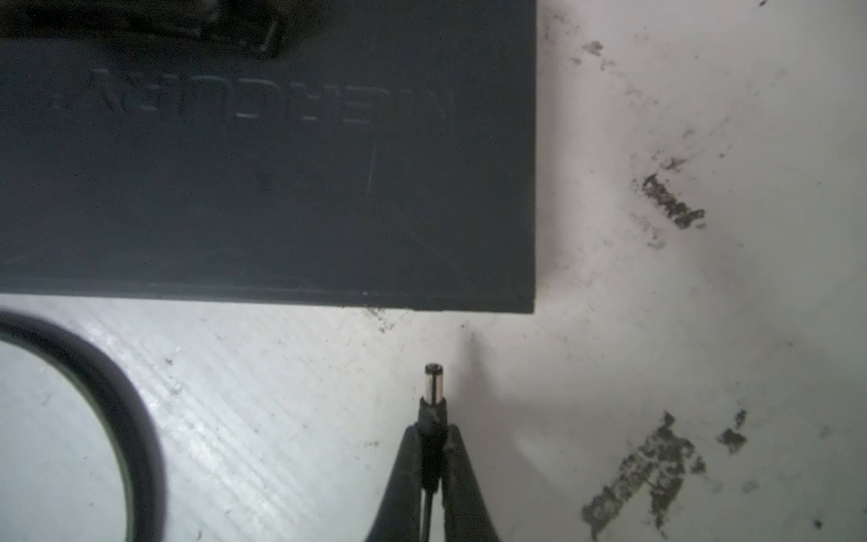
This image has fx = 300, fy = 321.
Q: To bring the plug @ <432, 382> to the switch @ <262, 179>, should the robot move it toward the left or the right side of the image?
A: left
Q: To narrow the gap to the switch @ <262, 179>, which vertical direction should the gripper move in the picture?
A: up
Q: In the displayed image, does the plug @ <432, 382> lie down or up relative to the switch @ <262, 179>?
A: down
